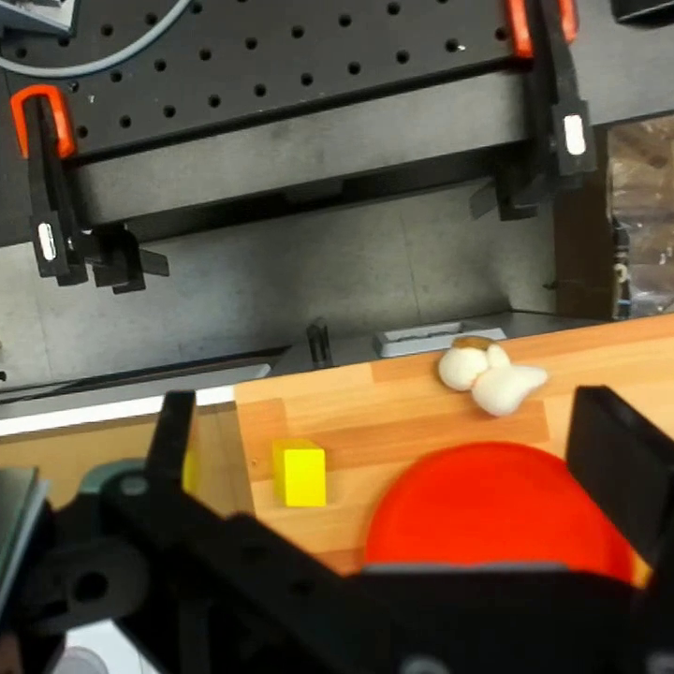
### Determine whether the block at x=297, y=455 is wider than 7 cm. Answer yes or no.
No

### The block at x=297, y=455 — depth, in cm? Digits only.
48.0

